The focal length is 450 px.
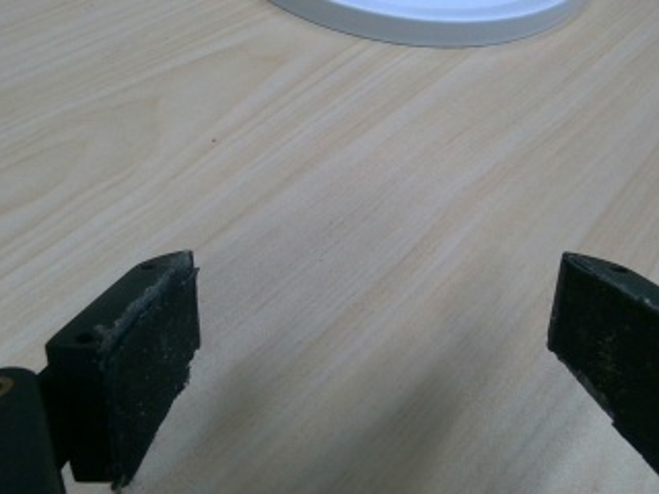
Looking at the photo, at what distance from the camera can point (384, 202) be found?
15.4 centimetres

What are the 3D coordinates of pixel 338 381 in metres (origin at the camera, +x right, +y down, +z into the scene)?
(0.003, 0.037, 0.124)

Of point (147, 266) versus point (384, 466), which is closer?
point (147, 266)

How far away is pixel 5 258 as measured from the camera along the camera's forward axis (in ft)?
0.442

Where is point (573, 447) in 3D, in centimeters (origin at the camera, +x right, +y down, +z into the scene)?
(6.6, 5.4, 11.9)

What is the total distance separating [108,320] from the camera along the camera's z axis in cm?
6.8

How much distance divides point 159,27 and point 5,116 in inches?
2.79

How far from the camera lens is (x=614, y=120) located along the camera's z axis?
0.598 feet

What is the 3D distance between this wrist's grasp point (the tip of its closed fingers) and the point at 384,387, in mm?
34

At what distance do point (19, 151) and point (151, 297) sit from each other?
0.385 feet

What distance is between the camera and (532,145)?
0.172 meters

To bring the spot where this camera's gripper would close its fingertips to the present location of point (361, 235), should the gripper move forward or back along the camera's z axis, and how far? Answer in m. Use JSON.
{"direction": "forward", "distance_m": 0.034}

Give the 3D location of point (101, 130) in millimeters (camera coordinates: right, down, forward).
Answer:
(-82, -42, 161)

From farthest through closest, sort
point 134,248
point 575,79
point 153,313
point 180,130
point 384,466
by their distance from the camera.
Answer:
1. point 575,79
2. point 180,130
3. point 134,248
4. point 384,466
5. point 153,313

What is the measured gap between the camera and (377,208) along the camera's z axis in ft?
0.502

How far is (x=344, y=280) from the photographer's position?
139mm

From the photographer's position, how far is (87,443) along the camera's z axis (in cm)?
6.5

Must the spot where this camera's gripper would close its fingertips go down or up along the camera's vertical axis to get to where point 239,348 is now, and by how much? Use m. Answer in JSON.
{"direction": "down", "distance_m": 0.021}

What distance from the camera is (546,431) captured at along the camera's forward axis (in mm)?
121

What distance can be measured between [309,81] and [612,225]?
126 mm

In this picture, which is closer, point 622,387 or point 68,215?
point 622,387

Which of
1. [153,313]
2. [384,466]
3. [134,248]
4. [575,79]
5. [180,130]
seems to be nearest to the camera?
[153,313]

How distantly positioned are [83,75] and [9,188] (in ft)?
0.182

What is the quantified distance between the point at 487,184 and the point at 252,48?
0.366ft

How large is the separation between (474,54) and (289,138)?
0.096 meters

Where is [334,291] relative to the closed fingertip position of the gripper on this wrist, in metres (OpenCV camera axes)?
(-0.010, 0.006, 0.024)

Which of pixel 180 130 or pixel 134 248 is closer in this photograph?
pixel 134 248
